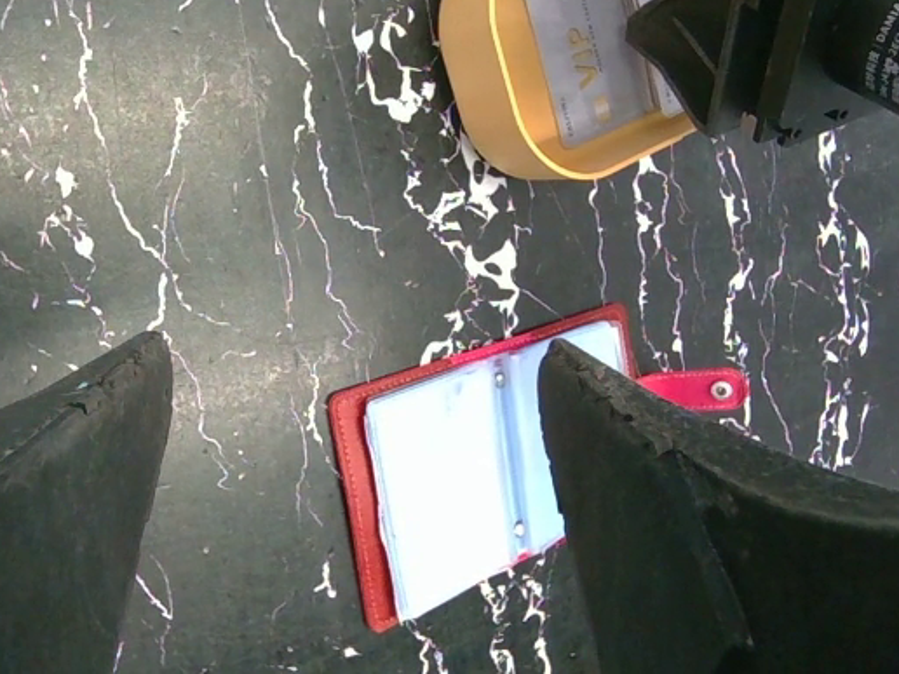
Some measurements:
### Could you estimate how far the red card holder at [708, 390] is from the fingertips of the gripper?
roughly 28.1 cm

